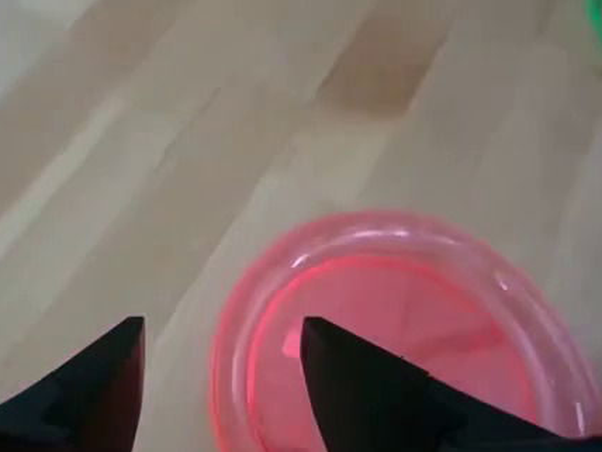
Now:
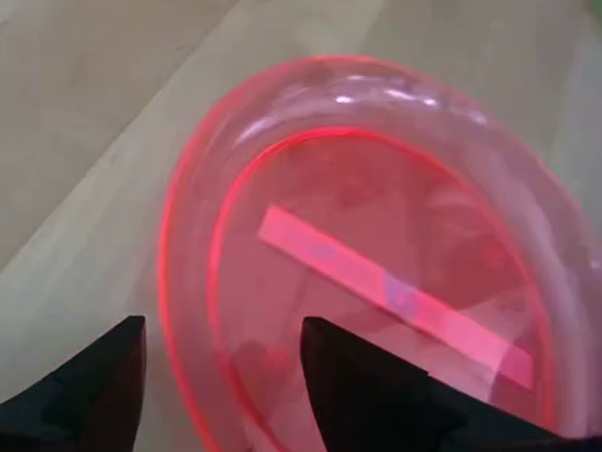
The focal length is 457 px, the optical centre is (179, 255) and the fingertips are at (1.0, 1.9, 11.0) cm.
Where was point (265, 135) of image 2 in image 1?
[293, 269]
